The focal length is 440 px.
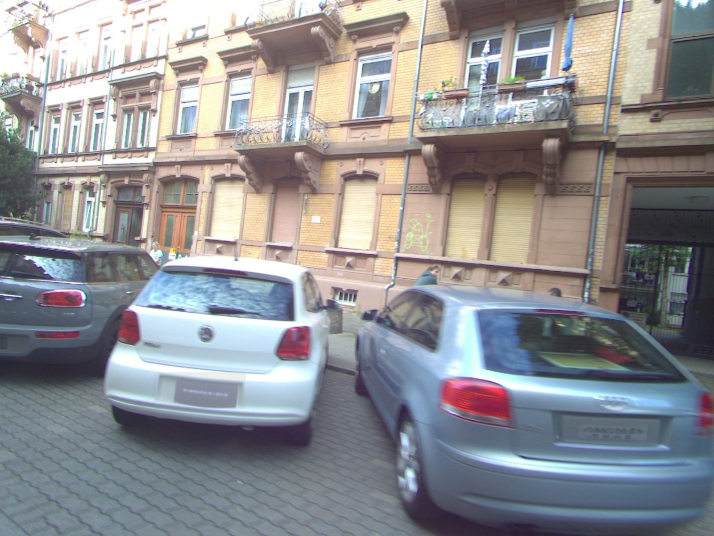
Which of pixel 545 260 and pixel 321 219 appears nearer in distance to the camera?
pixel 545 260

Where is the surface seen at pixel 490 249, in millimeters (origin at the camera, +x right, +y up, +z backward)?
(3298, 451, -11052)

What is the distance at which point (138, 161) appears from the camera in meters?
18.3

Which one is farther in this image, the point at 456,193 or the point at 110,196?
the point at 110,196

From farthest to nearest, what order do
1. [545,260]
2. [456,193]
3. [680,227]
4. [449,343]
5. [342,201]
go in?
1. [680,227]
2. [342,201]
3. [456,193]
4. [545,260]
5. [449,343]

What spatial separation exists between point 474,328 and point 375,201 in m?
10.7

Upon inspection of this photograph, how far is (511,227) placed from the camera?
1099cm

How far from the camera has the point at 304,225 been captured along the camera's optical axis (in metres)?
14.0

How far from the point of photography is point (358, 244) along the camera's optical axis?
13139mm

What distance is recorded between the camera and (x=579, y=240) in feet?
33.1

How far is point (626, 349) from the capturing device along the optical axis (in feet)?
9.07

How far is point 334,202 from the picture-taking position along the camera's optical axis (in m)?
13.5

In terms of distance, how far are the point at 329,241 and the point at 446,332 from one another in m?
10.8

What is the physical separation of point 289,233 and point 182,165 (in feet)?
19.2

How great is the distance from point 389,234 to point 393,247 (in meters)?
0.39

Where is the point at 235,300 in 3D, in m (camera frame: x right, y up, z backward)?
(-0.97, -0.25, -3.45)

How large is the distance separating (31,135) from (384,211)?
22363 millimetres

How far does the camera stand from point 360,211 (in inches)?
521

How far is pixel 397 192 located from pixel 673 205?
7062mm

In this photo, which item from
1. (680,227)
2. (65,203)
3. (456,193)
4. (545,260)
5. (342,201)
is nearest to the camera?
(545,260)

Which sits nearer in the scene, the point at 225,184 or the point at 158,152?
the point at 225,184

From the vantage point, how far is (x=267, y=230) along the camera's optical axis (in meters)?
14.7

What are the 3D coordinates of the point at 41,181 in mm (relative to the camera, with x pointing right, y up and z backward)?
(-16441, 4349, -22419)
